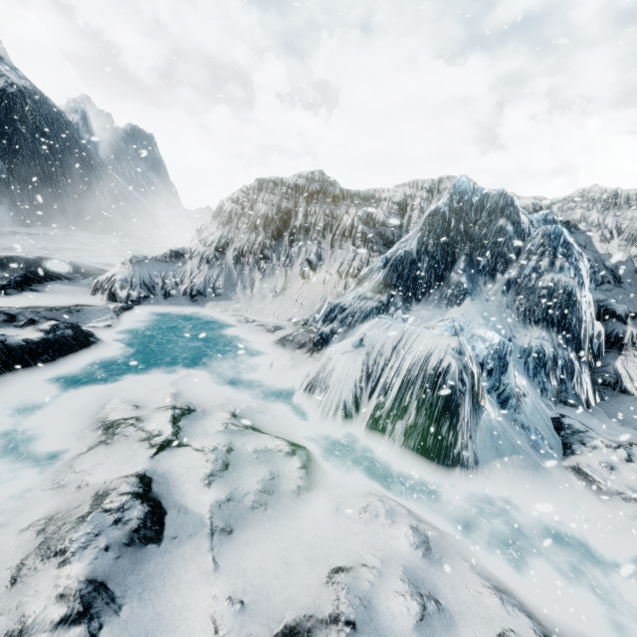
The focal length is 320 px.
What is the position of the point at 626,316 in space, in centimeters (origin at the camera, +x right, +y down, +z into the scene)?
(760, -6, 786)

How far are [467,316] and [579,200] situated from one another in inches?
346

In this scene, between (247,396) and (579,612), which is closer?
(579,612)

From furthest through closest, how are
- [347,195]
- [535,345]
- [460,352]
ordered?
[347,195] > [535,345] > [460,352]

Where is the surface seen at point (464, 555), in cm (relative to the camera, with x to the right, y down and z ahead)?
(141, 229, 307)

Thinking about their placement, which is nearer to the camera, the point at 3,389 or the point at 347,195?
the point at 3,389

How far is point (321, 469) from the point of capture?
12.9 feet

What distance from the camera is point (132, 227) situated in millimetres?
28172

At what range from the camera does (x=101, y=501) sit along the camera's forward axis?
279 cm

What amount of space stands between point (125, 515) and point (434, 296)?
7809 millimetres

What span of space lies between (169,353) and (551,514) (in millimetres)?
7118

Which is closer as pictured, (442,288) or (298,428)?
(298,428)

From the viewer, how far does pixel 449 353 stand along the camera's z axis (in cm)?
487

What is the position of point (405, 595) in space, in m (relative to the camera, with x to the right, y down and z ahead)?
(0.68, 2.16, 2.48)

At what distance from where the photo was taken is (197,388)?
17.7 feet

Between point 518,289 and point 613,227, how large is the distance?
19.1 ft

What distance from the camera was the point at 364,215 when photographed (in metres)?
12.9

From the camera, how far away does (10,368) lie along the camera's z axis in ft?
16.2

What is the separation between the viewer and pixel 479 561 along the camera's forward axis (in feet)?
10.2

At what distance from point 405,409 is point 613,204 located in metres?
12.3

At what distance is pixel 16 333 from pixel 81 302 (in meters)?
3.70

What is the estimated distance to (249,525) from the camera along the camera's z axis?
2.98 m

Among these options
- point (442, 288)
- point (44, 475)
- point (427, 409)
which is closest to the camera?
point (44, 475)
